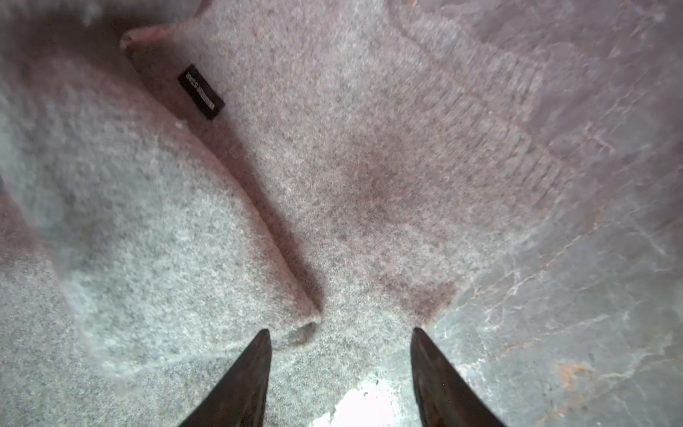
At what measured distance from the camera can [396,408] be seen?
165 millimetres

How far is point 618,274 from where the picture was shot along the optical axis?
151 mm

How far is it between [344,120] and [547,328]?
183mm

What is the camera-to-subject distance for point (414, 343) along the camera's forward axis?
9.1 cm

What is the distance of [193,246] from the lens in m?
0.127

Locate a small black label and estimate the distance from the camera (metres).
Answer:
[201, 92], 0.173 metres

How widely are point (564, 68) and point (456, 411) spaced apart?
8.41 inches

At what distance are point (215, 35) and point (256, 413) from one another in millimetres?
217

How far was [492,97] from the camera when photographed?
0.169m

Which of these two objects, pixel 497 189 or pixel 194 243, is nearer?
pixel 194 243

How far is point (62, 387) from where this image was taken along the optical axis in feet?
0.590

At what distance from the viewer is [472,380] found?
0.159 m

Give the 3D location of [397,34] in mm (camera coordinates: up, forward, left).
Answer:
(117, 172, -43)

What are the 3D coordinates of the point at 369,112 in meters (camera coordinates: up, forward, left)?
(0.061, 0.164, -0.022)

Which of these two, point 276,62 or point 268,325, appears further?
point 276,62

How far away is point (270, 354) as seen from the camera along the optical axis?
9.4 centimetres

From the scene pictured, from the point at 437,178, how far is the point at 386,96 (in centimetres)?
6.3
